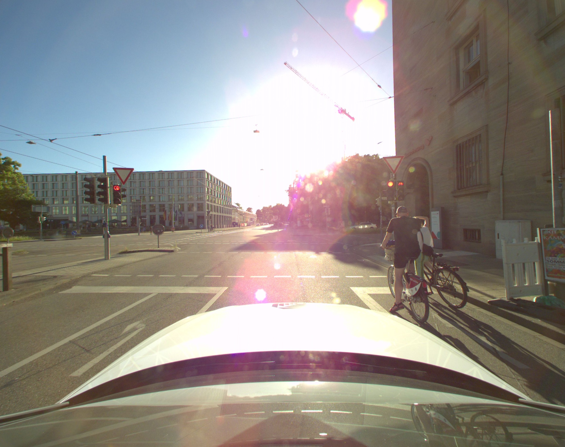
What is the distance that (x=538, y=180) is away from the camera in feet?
20.6

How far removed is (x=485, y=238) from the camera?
26.3 ft

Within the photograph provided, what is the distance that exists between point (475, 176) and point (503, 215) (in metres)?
1.97

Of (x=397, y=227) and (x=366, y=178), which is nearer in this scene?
(x=397, y=227)

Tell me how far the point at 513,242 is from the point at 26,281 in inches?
448

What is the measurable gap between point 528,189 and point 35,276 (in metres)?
15.2

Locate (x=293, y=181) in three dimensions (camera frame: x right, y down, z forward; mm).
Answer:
(1735, -9886, 51787)

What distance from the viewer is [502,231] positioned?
23.1 ft

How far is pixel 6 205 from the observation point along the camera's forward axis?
35964 millimetres

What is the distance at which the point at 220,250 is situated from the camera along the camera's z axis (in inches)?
491

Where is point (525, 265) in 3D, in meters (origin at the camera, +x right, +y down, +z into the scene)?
(4.16, 0.75, 3.69)

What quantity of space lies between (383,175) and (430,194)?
34158mm

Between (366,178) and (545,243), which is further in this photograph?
(366,178)

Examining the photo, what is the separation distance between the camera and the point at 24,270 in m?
7.43

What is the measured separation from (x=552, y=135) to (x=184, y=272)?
8.93 m

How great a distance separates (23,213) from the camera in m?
36.9

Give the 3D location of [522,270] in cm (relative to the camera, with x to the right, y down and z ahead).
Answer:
(408, 82, 366)

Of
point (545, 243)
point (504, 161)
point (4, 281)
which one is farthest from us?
point (504, 161)

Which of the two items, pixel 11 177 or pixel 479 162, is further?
pixel 11 177

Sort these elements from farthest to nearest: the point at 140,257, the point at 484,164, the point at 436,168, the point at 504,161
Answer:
the point at 436,168
the point at 140,257
the point at 484,164
the point at 504,161

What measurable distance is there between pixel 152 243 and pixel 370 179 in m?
38.8

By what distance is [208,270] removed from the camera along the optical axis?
23.8 ft

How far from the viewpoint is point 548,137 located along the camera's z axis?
360cm
